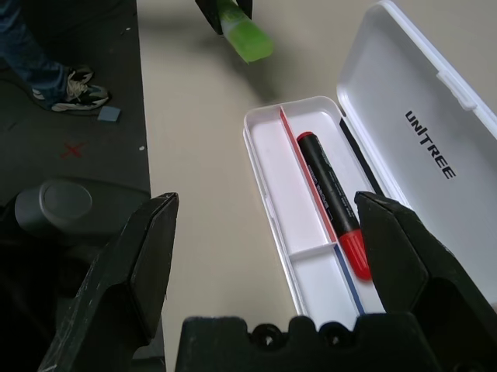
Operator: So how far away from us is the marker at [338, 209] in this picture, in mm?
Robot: About 219 mm
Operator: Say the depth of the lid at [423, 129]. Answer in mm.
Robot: About 190 mm
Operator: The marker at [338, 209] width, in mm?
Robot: About 18 mm
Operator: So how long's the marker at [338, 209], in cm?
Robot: About 12.2 cm
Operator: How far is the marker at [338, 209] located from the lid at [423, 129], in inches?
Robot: About 2.9 in
